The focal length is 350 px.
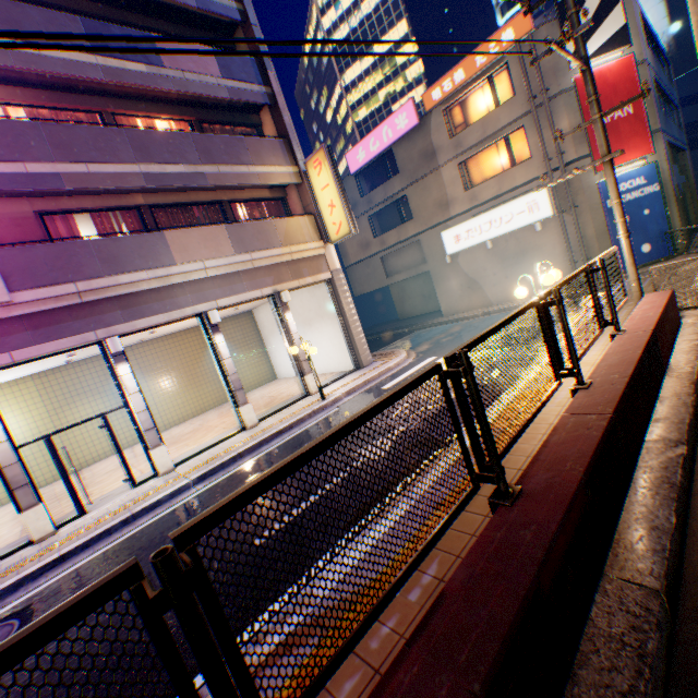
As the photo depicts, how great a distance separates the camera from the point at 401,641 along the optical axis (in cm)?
309

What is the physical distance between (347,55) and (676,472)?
5.89 meters

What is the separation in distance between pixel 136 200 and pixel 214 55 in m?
10.4

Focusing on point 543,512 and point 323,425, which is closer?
point 543,512

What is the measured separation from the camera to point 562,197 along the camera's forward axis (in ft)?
55.4

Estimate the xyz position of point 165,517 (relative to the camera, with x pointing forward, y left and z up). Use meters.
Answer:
(7.83, 4.12, -3.78)

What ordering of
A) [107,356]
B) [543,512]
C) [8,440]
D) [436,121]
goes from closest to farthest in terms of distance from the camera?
[543,512]
[8,440]
[107,356]
[436,121]

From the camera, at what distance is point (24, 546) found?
27.2ft

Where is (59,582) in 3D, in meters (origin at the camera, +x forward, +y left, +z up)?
(6.57, 5.45, -4.41)

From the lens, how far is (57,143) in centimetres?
930

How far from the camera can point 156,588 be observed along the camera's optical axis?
5406mm

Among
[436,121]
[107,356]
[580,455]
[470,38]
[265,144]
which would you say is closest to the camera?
[580,455]

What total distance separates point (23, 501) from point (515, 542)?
1082cm

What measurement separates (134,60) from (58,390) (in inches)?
496

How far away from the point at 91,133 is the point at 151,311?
5.16 m

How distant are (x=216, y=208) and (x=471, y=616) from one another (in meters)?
14.8

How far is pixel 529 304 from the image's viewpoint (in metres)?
4.16

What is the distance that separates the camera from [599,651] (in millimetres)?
2332

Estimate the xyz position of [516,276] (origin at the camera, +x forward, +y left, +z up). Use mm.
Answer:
(19562, -9384, 4065)

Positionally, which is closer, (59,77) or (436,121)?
(59,77)

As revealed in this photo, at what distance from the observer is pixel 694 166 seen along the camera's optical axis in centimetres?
4575

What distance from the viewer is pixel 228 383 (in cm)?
1190

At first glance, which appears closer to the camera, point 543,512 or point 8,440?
point 543,512
